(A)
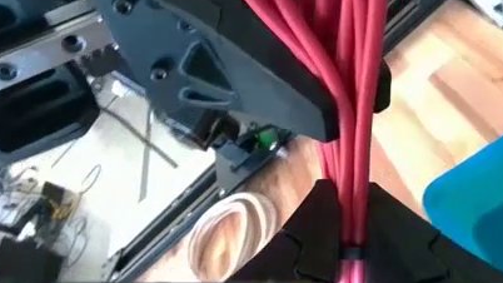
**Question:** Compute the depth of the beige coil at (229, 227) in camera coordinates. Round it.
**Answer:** 59 cm

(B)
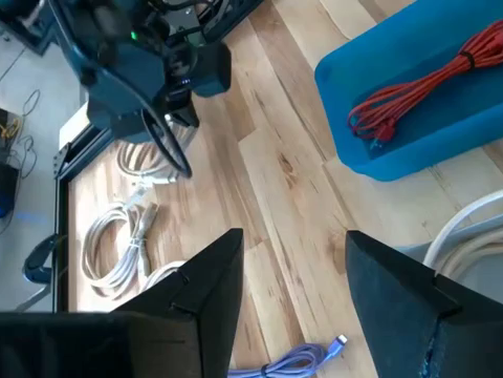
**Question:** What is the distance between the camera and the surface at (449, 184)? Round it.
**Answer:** 29 cm

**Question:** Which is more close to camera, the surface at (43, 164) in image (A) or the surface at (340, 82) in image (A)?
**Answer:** the surface at (340, 82) in image (A)

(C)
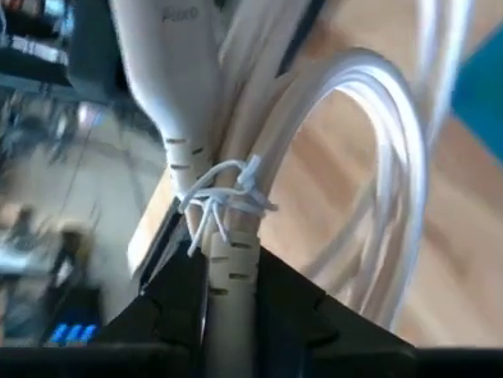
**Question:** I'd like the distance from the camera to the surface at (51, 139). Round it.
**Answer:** 455 cm

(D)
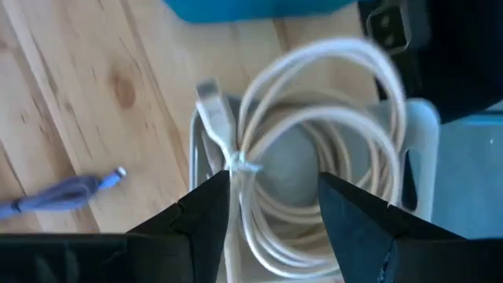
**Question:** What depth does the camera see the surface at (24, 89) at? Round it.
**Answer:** 21 cm

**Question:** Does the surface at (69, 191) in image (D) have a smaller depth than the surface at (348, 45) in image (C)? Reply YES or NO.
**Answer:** YES

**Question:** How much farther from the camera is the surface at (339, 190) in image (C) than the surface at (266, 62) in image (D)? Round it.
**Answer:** 16 cm

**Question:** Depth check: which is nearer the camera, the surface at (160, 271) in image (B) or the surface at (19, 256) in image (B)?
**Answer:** the surface at (160, 271) in image (B)

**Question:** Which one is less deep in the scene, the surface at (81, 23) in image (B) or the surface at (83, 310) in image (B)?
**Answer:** the surface at (81, 23) in image (B)

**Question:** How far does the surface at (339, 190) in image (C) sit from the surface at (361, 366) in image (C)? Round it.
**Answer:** 38 cm

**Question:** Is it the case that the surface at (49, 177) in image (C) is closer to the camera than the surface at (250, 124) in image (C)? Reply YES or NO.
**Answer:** NO

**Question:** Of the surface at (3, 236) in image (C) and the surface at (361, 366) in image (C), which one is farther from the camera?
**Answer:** the surface at (3, 236) in image (C)

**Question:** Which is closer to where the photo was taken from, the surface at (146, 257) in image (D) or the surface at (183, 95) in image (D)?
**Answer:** the surface at (146, 257) in image (D)

